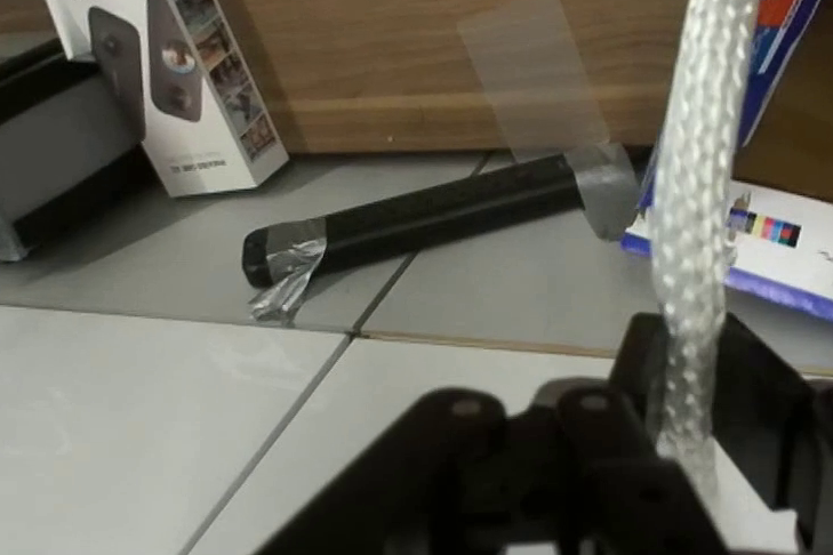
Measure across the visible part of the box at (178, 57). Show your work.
Actual span ≈ 12.1 cm
Edges: (114, 87), (232, 34)
Span in the image = √((232 - 114)² + (87 - 34)²) = 129 px
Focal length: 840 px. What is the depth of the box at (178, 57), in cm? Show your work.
Depth = focal length · actual span / span in the image = 840 · 12.1 / 129 = 78.8 cm
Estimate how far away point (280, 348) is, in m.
0.59
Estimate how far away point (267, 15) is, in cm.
75.4
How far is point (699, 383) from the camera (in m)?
0.16
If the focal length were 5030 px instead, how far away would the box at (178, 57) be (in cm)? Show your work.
Depth = focal length · actual span / span in the image = 5030 · 12.1 / 129 = 471.8 cm
